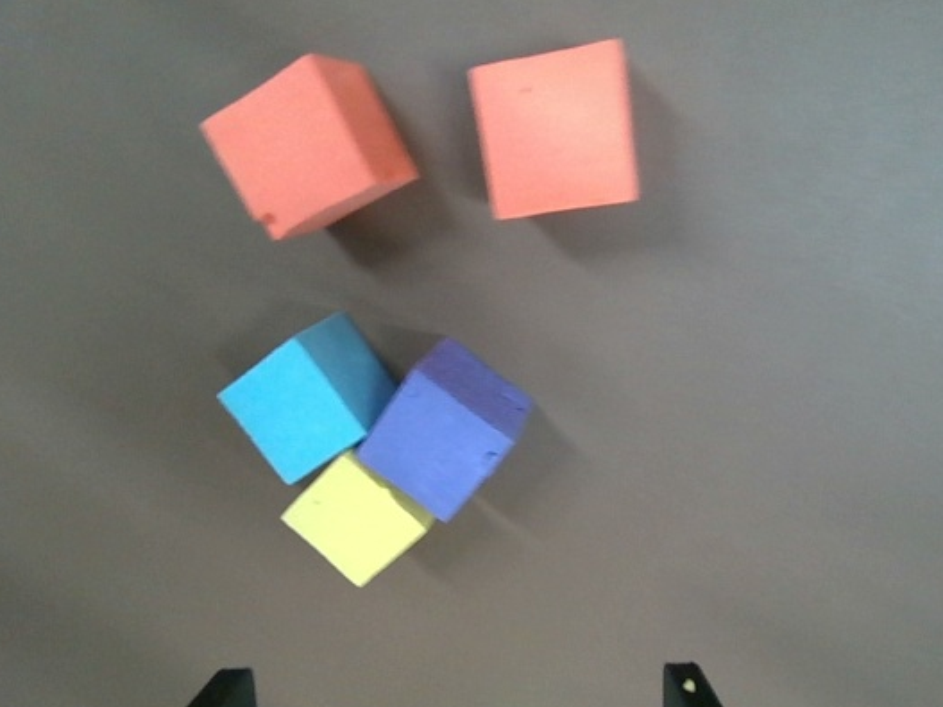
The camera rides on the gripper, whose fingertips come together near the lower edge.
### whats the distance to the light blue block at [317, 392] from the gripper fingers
The straight-line distance between the gripper tips and the light blue block at [317, 392] is 215 mm.

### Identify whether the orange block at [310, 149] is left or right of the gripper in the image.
To center on the orange block at [310, 149], the arm must translate left.

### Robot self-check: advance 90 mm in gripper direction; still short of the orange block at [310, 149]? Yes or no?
Yes

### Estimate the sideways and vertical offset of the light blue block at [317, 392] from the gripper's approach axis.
In gripper coordinates, pointing the fingers straight at the light blue block at [317, 392] calls for a shift of 82 mm to the left and 52 mm up.

